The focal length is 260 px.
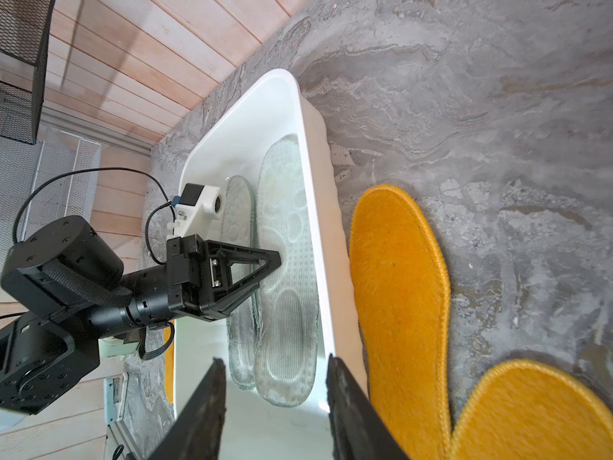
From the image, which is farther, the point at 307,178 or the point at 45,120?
the point at 45,120

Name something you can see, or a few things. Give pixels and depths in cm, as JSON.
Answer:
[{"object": "yellow insole", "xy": [395, 279], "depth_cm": 21.7}]

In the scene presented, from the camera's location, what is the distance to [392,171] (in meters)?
0.24

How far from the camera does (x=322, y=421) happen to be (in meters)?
0.25

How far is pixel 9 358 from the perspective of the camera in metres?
0.19

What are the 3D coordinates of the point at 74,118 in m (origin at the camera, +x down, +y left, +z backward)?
(-0.290, 0.646, -0.644)

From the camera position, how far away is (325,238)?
0.656 ft

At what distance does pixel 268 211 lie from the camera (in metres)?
0.31

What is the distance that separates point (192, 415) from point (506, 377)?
7.34 inches

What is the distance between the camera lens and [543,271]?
0.560 feet

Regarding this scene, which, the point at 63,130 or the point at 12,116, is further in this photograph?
the point at 63,130

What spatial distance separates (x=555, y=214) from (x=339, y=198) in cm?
15.6

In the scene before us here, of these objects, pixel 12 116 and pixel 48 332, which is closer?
pixel 48 332

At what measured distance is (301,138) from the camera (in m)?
0.22

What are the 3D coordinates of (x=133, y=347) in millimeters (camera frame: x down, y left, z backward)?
(272, 429, -595)

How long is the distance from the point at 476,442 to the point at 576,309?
0.09 meters

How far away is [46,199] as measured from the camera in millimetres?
554

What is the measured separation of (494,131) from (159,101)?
69.3 centimetres
